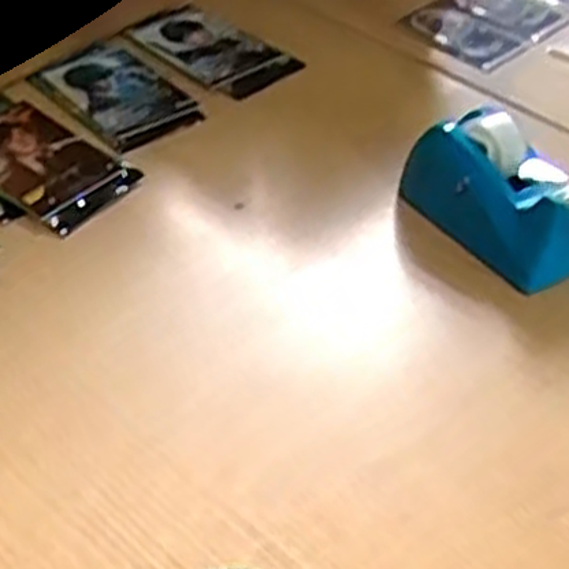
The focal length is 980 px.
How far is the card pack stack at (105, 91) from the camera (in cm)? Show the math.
Opposite edges: (27, 78), (204, 118)
True size ≈ 12.7 cm
Size in the image = √((204 - 27)² + (118 - 78)²) = 181 px
Distance from the camera = focal length · true size / size in the image = 980 · 12.7 / 181 = 68.8 cm
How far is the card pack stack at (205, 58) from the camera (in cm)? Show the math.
Opposite edges: (126, 32), (304, 65)
True size ≈ 13.6 cm
Size in the image = √((304 - 126)² + (65 - 32)²) = 181 px
Distance from the camera = focal length · true size / size in the image = 980 · 13.6 / 181 = 73.6 cm
